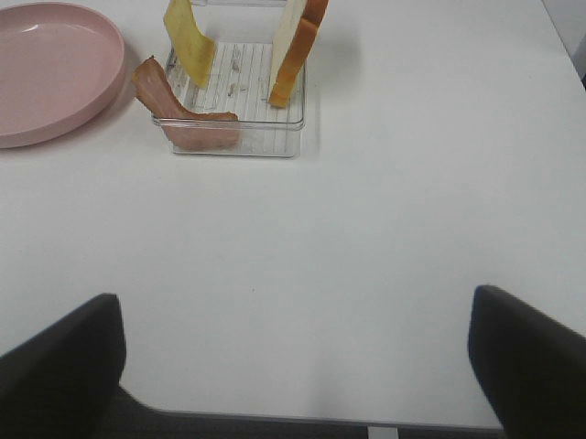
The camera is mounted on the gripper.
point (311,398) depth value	30.8 cm
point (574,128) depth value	45.8 cm
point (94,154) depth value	43.0 cm
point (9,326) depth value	33.3 cm
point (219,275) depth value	35.9 cm
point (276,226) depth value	38.6 cm
